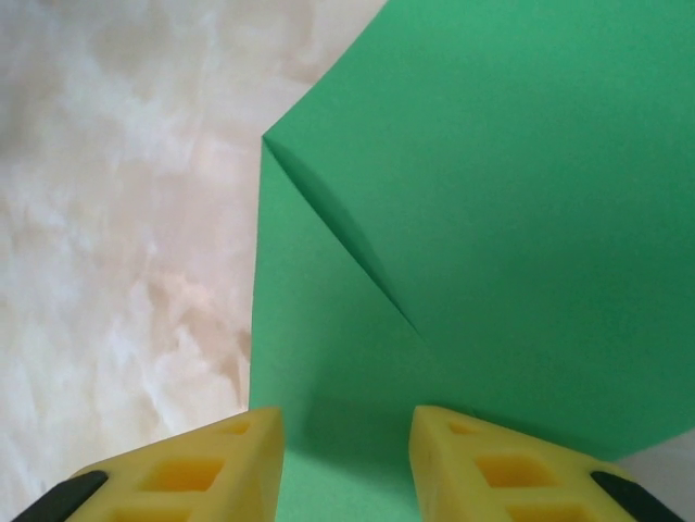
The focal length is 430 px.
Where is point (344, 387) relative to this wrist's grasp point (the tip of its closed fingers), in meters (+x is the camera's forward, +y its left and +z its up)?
(0.004, 0.001, 0.008)

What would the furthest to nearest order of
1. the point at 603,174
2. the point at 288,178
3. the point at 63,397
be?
1. the point at 63,397
2. the point at 288,178
3. the point at 603,174

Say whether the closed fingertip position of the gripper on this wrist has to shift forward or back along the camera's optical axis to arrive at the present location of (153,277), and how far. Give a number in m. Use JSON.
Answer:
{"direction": "forward", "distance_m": 0.032}

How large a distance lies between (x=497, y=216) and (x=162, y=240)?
0.301 feet

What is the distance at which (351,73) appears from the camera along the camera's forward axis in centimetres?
9.4

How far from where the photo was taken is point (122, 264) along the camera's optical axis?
0.131m

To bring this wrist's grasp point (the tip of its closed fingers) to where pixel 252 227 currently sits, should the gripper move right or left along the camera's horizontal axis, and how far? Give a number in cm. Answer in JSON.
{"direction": "left", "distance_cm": 2.5}

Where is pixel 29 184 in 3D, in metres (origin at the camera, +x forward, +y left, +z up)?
(0.149, 0.112, 0.029)

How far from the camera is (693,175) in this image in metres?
0.068

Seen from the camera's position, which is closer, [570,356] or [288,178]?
[570,356]

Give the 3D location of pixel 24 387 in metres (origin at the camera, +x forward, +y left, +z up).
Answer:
(0.160, 0.122, -0.046)

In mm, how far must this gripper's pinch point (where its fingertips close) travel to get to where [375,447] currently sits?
8

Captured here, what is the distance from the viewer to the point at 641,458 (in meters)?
0.075

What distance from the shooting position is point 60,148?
0.141m

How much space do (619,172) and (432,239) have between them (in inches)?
1.35

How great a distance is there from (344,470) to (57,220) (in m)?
0.125

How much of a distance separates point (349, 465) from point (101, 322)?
0.306 ft

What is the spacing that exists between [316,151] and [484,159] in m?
0.038

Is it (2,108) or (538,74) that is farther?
(2,108)

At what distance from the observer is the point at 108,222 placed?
0.132 meters

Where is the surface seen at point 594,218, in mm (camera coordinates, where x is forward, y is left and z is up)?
(74, -43, 8)

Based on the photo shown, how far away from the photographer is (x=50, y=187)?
0.144m

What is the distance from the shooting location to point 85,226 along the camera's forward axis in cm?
13.7

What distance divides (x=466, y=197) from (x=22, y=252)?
159mm

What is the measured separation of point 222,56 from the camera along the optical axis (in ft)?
0.358

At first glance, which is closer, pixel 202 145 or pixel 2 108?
pixel 202 145

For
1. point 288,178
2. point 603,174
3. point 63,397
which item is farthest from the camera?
point 63,397
